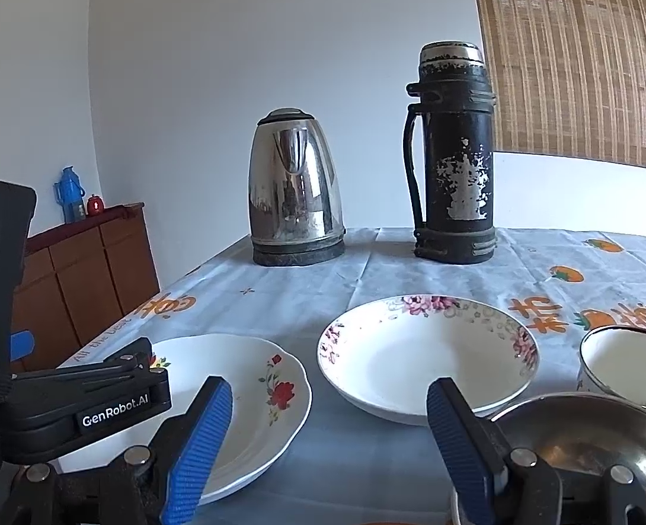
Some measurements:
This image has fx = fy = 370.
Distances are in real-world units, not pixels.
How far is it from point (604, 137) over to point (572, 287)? About 5.4 feet
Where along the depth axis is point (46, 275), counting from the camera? About 4.9 feet
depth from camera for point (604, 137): About 4.5 feet
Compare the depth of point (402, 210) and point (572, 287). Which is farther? Point (402, 210)
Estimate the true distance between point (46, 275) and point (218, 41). About 5.2 feet
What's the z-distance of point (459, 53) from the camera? About 1.4 feet
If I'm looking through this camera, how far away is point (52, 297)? About 5.0 feet
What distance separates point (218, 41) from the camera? About 5.7 feet
